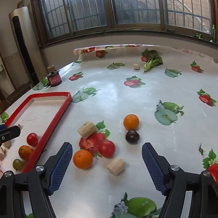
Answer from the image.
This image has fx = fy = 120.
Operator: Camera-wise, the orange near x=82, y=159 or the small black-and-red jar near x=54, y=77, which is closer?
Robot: The orange.
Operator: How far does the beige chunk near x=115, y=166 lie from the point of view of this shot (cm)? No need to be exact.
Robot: 18 cm.
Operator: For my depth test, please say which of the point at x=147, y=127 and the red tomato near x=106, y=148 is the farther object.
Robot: The point at x=147, y=127.
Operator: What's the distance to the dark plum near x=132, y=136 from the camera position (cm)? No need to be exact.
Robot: 22 cm.
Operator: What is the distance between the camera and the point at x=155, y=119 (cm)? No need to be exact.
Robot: 27 cm.
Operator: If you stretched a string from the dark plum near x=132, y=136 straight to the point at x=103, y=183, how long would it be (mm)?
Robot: 101 mm.
